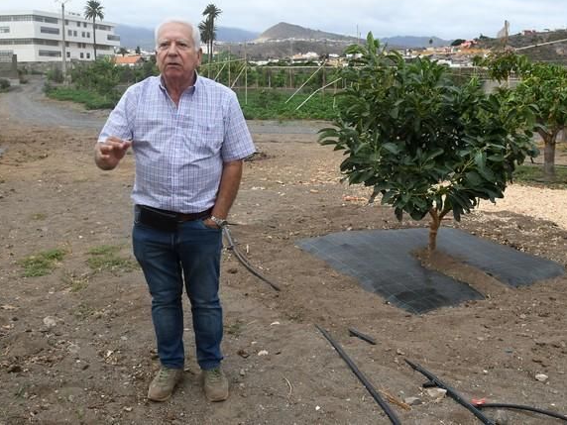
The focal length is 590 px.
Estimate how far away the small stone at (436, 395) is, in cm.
289.1
